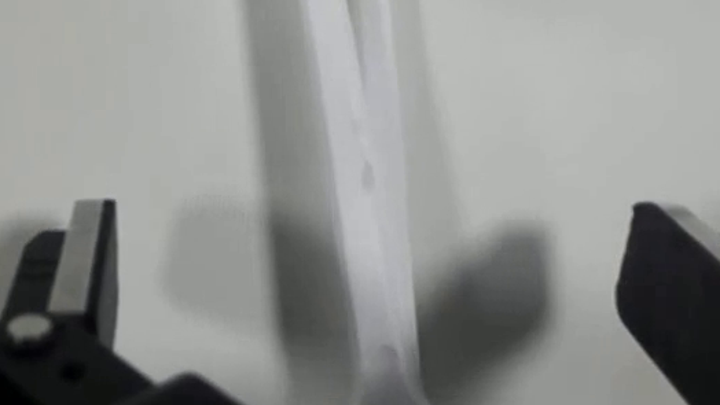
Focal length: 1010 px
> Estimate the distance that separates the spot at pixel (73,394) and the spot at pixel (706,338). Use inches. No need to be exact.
3
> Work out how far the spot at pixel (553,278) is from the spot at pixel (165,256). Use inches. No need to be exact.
3
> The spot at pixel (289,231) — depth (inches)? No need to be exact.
7
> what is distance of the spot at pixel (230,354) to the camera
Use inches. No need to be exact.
8
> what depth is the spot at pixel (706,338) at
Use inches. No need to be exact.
6
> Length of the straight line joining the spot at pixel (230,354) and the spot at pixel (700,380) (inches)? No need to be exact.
3
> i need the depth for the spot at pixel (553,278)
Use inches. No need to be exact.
8
